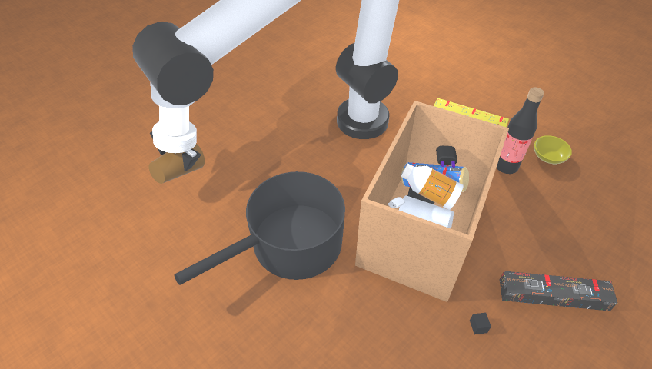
Estimate the real-world distance between the bottle @ x=433, y=185 and the block @ x=480, y=323.
A: 553 mm
B: 274 mm
=> B
distance camera the block @ x=480, y=323
A: 261 mm
B: 940 mm
C: 1784 mm
D: 495 mm
=> B
quick q: the charger @ x=446, y=155 under 2000 mm from the cam?
A: Yes
B: No
=> A
How far away does the pot @ x=287, y=224 sit from the point where this was shot?
A: 1115 mm
B: 2251 mm
=> A
